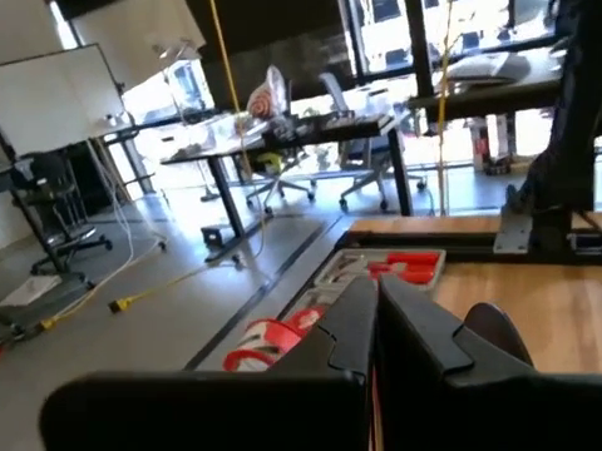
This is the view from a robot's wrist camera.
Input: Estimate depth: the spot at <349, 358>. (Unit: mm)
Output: Roughly 62 millimetres.
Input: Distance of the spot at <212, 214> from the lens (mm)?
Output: Roughly 4351 millimetres.
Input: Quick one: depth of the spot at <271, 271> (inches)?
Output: Roughly 113.3 inches.
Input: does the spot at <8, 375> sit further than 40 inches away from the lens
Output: Yep.
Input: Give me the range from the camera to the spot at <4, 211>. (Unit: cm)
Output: Roughly 445.4 centimetres.
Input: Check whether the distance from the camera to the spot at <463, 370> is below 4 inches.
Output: Yep.
